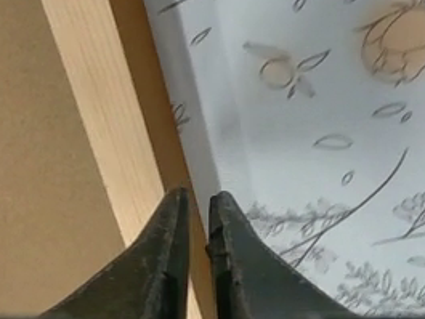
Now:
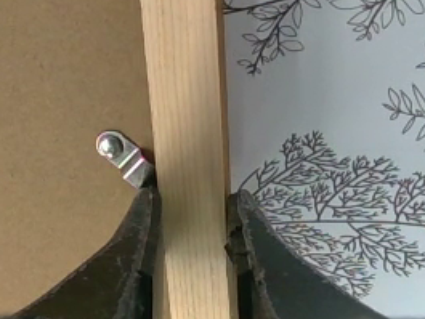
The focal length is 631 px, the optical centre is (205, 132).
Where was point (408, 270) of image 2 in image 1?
out of view
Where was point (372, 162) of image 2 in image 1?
out of view
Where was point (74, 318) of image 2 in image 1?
on the gripper
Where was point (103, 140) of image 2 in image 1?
out of view
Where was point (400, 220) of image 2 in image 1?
out of view
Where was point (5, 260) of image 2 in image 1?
out of view
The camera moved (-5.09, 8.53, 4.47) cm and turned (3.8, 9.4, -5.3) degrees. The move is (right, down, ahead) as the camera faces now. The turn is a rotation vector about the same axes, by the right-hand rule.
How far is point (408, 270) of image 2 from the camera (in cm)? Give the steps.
Same point in image 1: out of view, so can't triangulate
Depth ≈ 16.9 cm
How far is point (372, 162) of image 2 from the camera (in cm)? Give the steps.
Same point in image 1: out of view, so can't triangulate
Depth ≈ 15.6 cm
